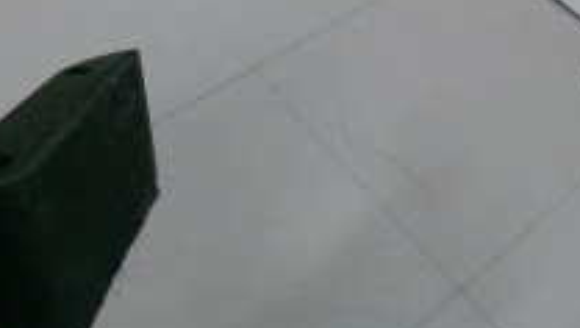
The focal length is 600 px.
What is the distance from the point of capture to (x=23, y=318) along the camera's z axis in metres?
0.076

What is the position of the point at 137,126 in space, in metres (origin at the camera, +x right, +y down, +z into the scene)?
(-0.024, -0.006, 0.099)

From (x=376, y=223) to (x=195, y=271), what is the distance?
1.92 inches

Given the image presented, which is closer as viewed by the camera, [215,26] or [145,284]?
[145,284]

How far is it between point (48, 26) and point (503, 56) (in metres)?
0.150

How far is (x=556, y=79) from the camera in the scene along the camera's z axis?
0.619 feet

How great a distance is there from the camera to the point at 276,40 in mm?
198

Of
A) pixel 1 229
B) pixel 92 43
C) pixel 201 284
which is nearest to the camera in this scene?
pixel 1 229

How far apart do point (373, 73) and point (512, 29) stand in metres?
0.053

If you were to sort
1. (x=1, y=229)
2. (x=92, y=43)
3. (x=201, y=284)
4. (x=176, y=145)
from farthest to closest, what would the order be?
(x=92, y=43) → (x=176, y=145) → (x=201, y=284) → (x=1, y=229)

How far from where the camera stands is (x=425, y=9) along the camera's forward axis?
0.205 meters

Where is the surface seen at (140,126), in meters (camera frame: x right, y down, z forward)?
(-0.024, -0.006, 0.100)

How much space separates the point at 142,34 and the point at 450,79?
101 mm

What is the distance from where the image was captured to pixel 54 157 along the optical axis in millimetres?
77

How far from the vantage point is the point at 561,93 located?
7.30 inches

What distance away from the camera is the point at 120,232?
0.095 meters

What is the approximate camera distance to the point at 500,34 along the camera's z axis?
7.83 inches

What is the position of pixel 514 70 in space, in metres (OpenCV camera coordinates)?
(0.074, -0.030, 0.191)

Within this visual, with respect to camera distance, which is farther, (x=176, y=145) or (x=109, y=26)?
(x=109, y=26)

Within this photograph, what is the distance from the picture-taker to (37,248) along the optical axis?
0.074 m

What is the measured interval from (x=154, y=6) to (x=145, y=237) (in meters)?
0.085

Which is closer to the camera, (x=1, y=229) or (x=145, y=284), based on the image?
(x=1, y=229)

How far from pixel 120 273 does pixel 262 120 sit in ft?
0.192
